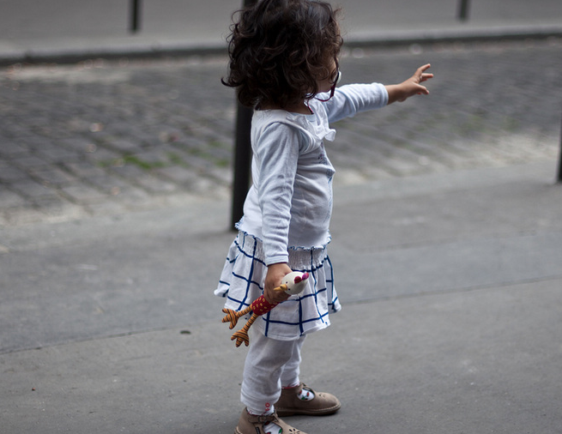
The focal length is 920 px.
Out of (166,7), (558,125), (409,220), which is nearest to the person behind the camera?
(409,220)

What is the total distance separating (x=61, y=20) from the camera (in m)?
10.4

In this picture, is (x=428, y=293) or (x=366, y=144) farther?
(x=366, y=144)

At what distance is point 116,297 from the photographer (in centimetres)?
372

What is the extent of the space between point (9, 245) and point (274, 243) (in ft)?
7.14

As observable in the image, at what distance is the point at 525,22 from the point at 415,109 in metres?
5.04

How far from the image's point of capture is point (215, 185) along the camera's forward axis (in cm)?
540

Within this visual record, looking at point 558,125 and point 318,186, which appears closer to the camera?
point 318,186

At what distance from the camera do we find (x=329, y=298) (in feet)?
9.01

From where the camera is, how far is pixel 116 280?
389cm

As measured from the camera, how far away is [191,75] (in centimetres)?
853

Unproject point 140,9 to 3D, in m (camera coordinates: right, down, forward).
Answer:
(-1.64, -2.43, 10.74)

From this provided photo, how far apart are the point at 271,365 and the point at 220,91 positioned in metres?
5.47

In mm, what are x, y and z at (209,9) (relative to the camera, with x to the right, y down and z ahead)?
(-917, -2680, 11820)

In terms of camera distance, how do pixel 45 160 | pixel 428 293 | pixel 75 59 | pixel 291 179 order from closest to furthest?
pixel 291 179 → pixel 428 293 → pixel 45 160 → pixel 75 59

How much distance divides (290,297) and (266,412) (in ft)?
1.28

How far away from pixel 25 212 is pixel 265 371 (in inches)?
99.4

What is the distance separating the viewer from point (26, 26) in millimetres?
9865

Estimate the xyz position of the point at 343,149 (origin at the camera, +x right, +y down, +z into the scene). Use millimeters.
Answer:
(425, -457, 6222)

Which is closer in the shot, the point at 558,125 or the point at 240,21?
the point at 240,21

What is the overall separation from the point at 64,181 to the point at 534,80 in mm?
5210

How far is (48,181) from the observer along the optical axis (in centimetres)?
529

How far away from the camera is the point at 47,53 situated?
853cm
